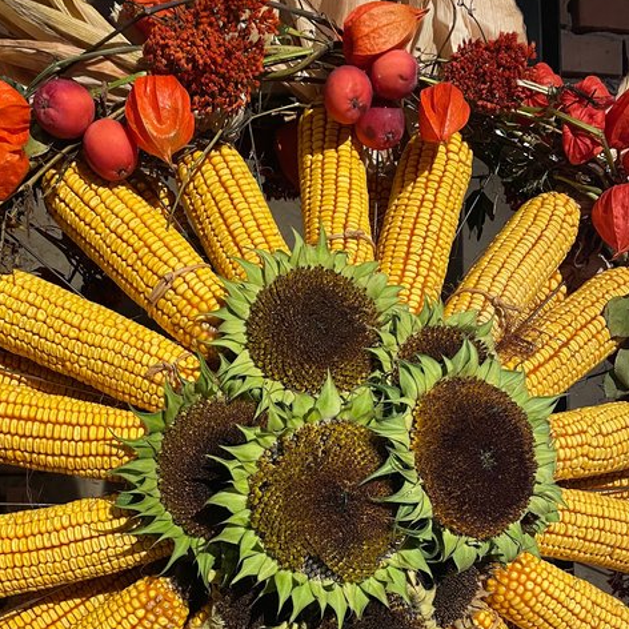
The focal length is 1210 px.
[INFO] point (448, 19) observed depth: 815 mm
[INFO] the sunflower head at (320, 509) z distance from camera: 679 mm
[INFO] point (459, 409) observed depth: 694 mm
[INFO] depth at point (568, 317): 788 mm
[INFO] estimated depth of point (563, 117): 796 mm
